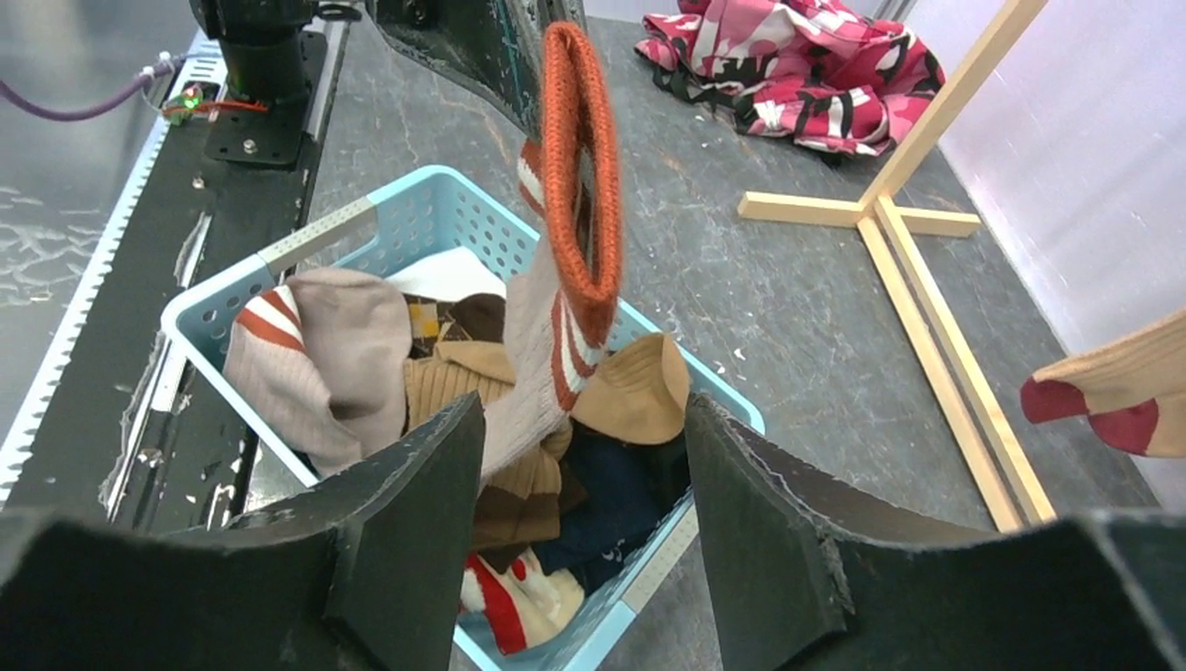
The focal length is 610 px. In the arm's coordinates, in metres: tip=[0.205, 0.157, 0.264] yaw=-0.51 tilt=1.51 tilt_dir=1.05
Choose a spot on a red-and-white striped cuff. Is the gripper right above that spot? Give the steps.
Red-and-white striped cuff: at (567, 183)
Going straight down, the gripper lands at: (583, 405)
Error right in the image: about -0.014 m
Error up in the image: about 0.021 m
Image right, in the arm's axes = (cos(yaw), sin(yaw)) = (cos(-0.51), sin(-0.51)) = (0.873, -0.488)
Image up, in the arm's axes = (-sin(yaw), cos(yaw)) = (0.488, 0.873)
Move = error right * image right + error up * image up = -0.014 * (0.873, -0.488) + 0.021 * (0.488, 0.873) = (-0.002, 0.025) m
Target = tip + move = (0.205, 0.157) + (-0.002, 0.025) = (0.203, 0.182) m
Length of the move = sqrt((-0.002)^2 + 0.025^2) = 0.025 m
Lined up (within 0.02 m)? 0.025 >= 0.02, so no
